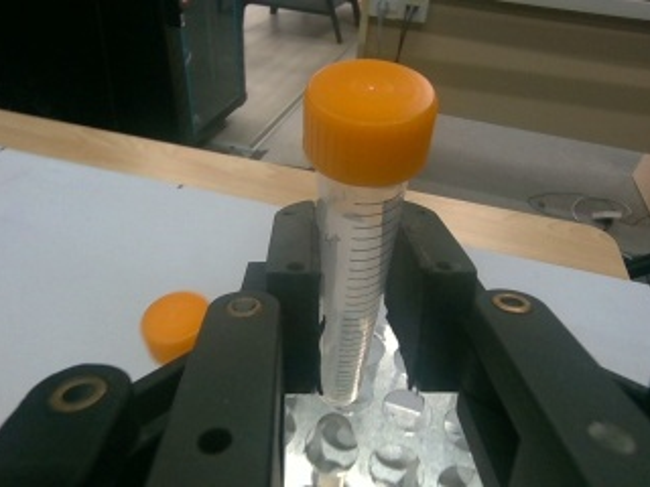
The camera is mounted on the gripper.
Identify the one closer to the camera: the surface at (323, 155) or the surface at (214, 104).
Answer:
surface at (323, 155)
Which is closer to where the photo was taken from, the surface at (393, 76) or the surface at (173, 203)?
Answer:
surface at (393, 76)
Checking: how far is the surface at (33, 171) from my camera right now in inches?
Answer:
16.1
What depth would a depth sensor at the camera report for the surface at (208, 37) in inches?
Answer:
63.7
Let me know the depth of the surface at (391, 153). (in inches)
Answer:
2.3
